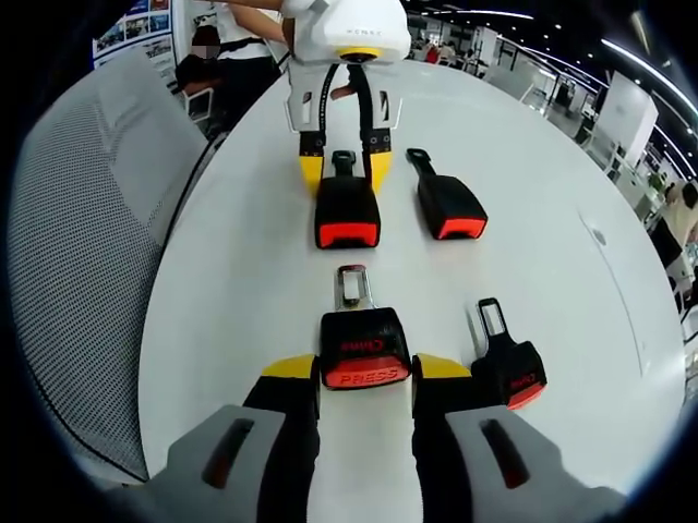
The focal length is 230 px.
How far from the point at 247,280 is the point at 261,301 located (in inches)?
0.90

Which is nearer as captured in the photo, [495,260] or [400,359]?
[400,359]

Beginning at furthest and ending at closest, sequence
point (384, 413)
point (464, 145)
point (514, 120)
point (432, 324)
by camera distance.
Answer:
point (514, 120) → point (464, 145) → point (432, 324) → point (384, 413)

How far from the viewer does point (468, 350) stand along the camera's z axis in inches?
5.59

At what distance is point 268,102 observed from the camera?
41.4 cm

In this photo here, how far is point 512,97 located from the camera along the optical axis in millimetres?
760

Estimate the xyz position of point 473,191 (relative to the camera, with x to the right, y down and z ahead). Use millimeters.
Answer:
(143, -82, 248)

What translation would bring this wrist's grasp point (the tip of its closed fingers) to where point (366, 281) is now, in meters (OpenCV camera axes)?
(0.003, -0.045, 0.041)

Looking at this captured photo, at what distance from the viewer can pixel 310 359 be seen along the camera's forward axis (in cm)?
10.2

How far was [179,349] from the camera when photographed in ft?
0.412

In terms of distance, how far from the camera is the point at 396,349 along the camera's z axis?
4.73 inches

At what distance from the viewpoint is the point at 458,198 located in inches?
7.55

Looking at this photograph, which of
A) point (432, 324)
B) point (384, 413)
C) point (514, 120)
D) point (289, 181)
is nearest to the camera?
point (384, 413)

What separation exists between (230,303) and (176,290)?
0.202 ft

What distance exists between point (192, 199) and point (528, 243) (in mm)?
392

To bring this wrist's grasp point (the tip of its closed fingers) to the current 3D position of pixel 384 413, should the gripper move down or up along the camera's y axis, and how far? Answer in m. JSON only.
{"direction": "down", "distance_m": 0.033}

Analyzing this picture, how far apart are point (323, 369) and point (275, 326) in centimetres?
5.1

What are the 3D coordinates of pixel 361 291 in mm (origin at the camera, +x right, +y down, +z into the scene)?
(3, 23, 162)

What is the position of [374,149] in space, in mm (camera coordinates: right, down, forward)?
(16, -96, 188)

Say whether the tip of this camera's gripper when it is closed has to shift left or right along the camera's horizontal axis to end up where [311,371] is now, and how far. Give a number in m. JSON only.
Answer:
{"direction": "left", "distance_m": 0.024}

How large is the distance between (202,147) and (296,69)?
0.216m

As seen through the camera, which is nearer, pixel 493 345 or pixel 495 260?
pixel 493 345

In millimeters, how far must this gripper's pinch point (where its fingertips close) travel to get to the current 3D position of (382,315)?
32

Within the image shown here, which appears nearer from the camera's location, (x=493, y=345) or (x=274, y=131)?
(x=493, y=345)

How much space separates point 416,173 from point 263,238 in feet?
0.611

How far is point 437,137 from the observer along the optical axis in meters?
0.324

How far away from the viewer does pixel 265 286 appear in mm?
164
